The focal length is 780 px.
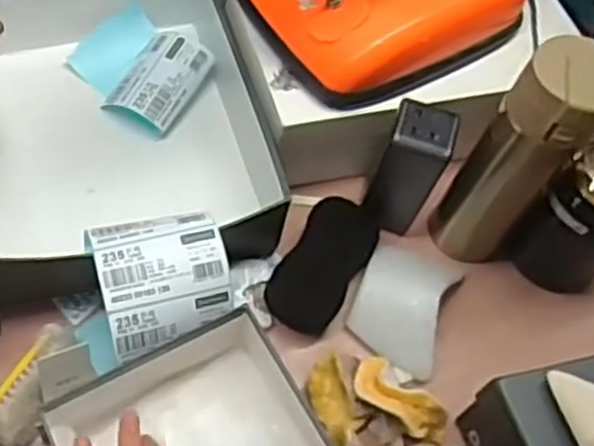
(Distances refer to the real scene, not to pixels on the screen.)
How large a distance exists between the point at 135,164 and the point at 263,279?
0.540ft

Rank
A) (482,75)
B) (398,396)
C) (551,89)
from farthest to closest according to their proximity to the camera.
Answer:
(482,75) > (398,396) > (551,89)

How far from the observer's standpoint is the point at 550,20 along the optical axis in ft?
2.51

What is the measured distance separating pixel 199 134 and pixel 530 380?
352 mm

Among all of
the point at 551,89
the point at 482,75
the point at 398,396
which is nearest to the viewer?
the point at 551,89

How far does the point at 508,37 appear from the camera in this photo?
2.437 ft

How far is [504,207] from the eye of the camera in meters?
0.70

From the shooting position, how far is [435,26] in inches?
26.86

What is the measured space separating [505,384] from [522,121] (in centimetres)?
18.6

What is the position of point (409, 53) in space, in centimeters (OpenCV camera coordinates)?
(8.9, -14.3, 67.9)

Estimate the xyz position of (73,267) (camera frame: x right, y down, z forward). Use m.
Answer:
(-0.210, 0.042, 0.710)

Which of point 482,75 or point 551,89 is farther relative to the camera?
point 482,75

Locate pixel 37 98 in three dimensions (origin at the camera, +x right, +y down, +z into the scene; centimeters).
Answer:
(-26.6, -12.7, 75.7)

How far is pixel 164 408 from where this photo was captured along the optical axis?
0.62 meters

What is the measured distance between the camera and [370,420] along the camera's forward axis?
2.203ft

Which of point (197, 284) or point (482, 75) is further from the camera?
point (482, 75)

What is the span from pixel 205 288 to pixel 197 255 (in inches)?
1.02

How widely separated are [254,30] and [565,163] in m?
0.27

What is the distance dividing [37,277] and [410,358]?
1.092ft

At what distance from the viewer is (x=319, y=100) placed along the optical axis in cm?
68.6

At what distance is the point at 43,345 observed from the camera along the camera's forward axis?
0.61 metres

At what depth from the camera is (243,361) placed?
0.65 m
